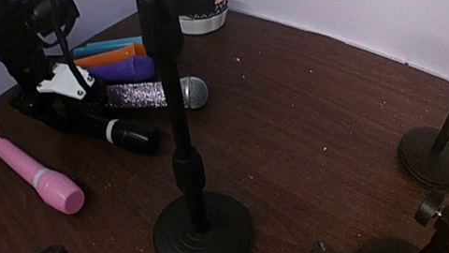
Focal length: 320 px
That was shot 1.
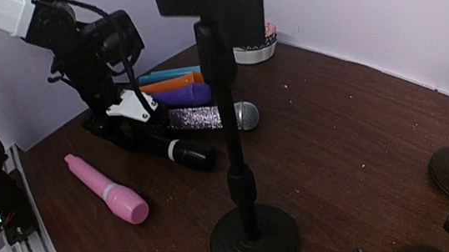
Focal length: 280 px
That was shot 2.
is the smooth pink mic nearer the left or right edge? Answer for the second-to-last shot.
Left.
